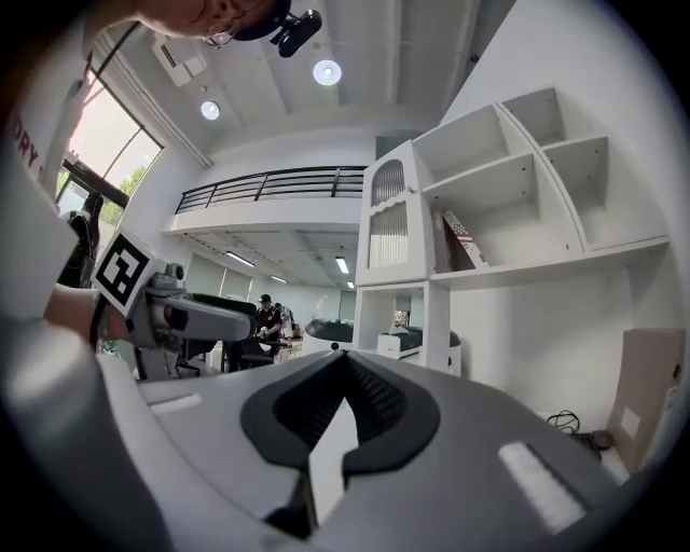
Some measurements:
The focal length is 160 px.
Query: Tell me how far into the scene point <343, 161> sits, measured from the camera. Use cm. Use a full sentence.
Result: In camera coordinates, point <343, 161> has a depth of 287.6 centimeters.
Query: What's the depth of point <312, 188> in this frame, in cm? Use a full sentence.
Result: Point <312, 188> is at a depth of 272.4 centimeters.
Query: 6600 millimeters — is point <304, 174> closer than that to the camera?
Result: yes
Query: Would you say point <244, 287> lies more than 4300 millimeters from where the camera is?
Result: yes
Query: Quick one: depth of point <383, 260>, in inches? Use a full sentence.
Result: The camera sees point <383, 260> at a depth of 22.9 inches.
